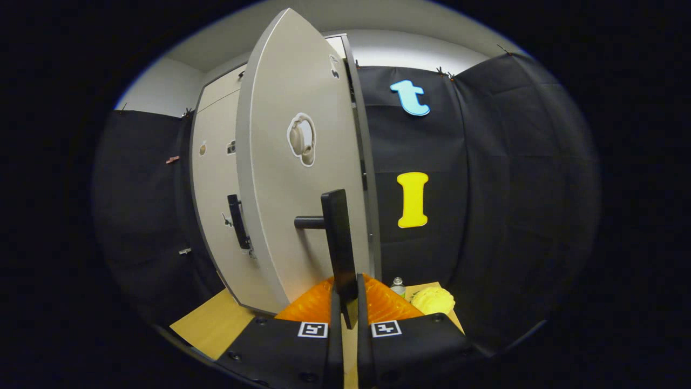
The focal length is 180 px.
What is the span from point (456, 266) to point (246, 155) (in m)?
1.12

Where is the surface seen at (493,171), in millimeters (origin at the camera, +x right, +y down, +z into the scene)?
(695, -146, 588)

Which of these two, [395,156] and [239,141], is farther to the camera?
[395,156]

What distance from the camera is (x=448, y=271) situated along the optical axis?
2.736 ft

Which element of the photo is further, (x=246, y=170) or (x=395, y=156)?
(x=395, y=156)

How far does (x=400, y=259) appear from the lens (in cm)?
83.0

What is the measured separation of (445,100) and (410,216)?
2.526ft

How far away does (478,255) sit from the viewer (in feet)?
2.18

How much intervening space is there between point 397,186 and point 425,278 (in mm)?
649

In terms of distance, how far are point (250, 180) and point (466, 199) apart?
972mm

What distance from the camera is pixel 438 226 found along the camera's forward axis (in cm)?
79.5

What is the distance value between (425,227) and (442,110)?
71.7cm

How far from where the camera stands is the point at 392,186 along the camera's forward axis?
775 mm

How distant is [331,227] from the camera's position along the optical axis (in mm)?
98

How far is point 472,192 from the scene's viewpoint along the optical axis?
0.72 m

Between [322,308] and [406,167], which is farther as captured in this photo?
[406,167]

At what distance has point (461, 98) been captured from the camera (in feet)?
2.21

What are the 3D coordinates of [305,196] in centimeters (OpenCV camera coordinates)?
(-3.2, -0.2, 13.2)

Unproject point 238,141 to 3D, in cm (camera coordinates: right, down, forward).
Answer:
(-6.3, -3.8, 8.2)

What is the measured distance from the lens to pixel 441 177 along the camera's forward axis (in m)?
0.76

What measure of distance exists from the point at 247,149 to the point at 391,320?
0.13m
